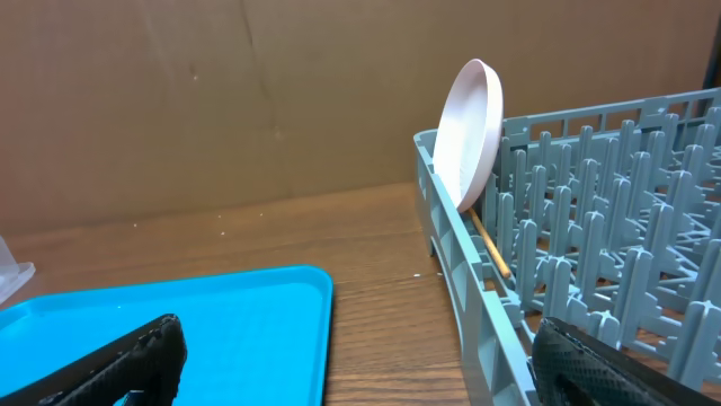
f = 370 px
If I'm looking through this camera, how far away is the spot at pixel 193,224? 608 millimetres
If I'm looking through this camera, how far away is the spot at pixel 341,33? 523 millimetres
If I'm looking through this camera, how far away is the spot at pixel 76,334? 398 millimetres
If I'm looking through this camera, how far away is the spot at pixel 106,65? 550 millimetres
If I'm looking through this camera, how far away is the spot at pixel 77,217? 680 millimetres
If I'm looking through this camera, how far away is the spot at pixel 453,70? 543 millimetres
